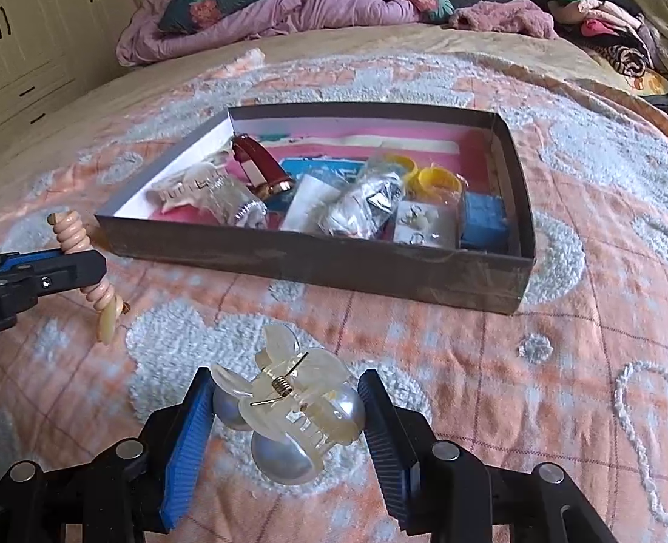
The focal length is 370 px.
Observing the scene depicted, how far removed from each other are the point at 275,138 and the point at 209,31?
4.298ft

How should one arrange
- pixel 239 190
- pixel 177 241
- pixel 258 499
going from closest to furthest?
pixel 258 499 → pixel 177 241 → pixel 239 190

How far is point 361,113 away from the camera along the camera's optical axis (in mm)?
365

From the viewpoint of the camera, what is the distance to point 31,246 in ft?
0.99

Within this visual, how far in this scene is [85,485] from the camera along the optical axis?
0.178 ft

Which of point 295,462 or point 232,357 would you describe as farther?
point 232,357

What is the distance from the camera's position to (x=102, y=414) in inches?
6.62

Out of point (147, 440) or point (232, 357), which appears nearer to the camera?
point (147, 440)

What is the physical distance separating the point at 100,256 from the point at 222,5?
1.52 metres

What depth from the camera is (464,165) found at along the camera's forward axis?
313 millimetres

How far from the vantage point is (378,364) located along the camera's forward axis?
0.18 m

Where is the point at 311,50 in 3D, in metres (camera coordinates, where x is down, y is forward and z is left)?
(-0.606, 0.891, 0.044)

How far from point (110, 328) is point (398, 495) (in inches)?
7.25

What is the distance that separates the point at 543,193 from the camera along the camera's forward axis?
0.896 feet

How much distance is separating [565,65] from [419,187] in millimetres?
828

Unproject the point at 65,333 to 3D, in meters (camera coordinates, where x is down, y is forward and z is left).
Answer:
(0.043, 0.211, 0.188)

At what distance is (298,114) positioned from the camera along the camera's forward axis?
38.3 cm

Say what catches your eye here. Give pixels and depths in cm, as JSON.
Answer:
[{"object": "bedspread", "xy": [594, 374], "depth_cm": 15.4}]
